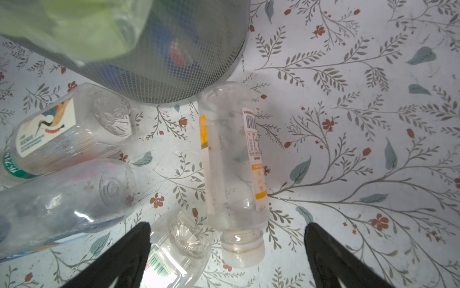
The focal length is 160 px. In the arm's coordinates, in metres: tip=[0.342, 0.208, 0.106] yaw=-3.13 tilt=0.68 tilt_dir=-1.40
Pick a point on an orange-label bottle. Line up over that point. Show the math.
Orange-label bottle: at (231, 161)
Going straight down, the gripper lands at: (232, 216)
Gap right in the picture ≈ -0.001 m
Gap up in the picture ≈ 0.041 m
Picture right, in the arm's axes = (cos(yaw), sin(yaw)) = (cos(-3.13), sin(-3.13)) = (-1.000, -0.012)
Picture up, in the arm's axes = (-sin(yaw), cos(yaw)) = (0.012, -1.000)
Move = gap right · picture right + gap up · picture up = -0.001 · (-1.000, -0.012) + 0.041 · (0.012, -1.000) = (0.001, -0.041) m
Goal = tip + move = (0.342, 0.208) + (0.001, -0.041) = (0.343, 0.167) m
Length of the move = √(0.001² + (-0.041)²) = 0.041 m
Already lined up (within 0.02 m)? 0.041 ≥ 0.02, so no
